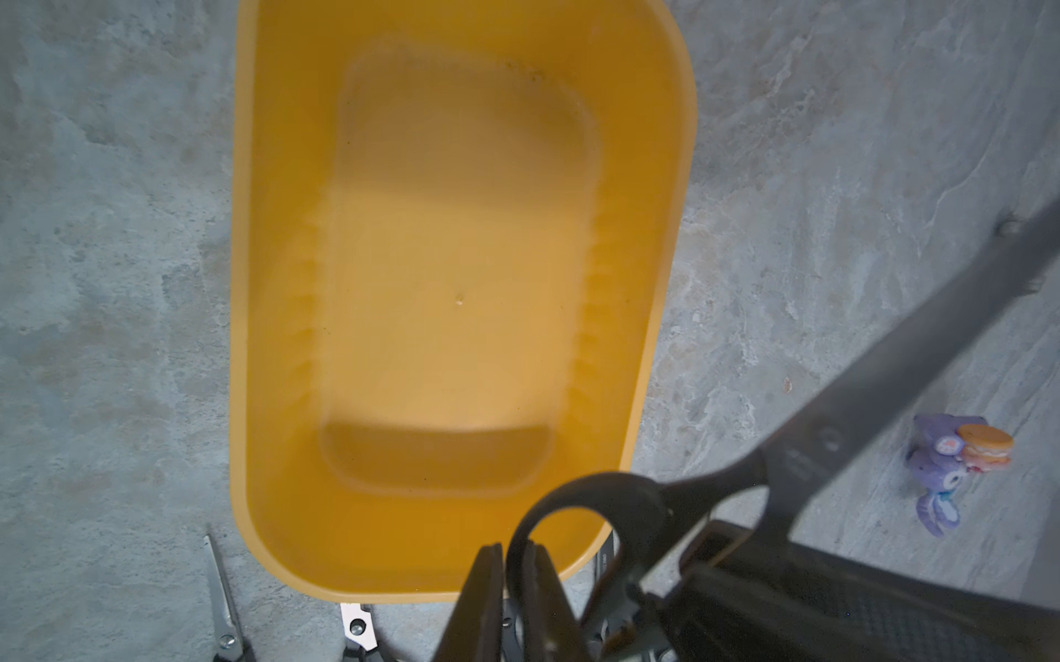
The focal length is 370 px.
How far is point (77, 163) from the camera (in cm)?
15.8
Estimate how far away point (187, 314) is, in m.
0.177
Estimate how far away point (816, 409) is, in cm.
7.9
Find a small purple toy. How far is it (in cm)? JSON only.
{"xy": [936, 465], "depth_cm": 29.0}
